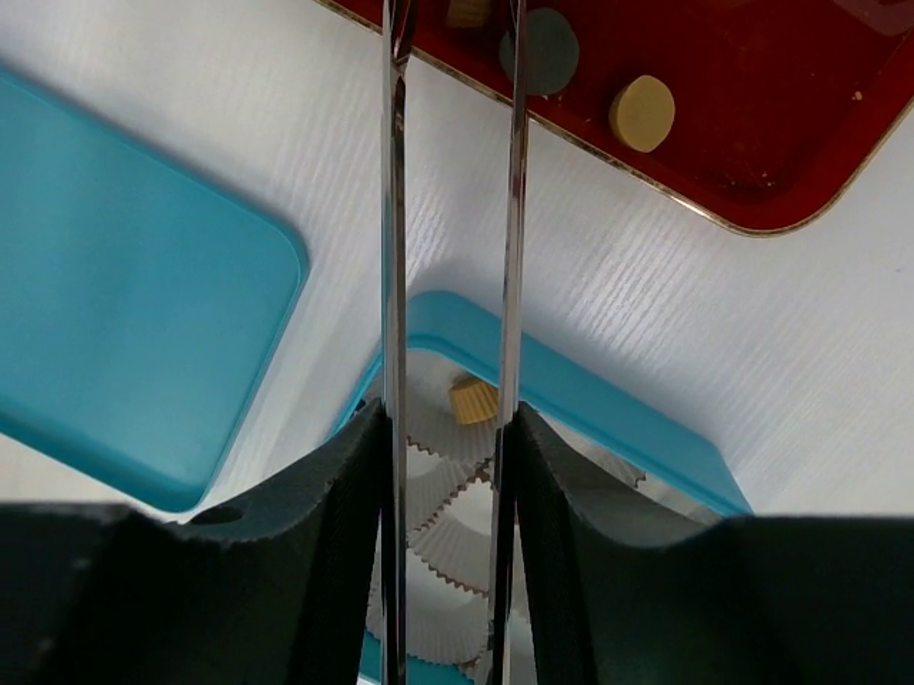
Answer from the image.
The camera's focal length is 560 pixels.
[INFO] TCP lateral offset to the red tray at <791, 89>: 12.8 cm to the right.
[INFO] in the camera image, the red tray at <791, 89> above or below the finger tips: Above.
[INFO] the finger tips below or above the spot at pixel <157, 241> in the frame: Below.
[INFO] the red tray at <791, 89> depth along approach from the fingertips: 12.6 cm.
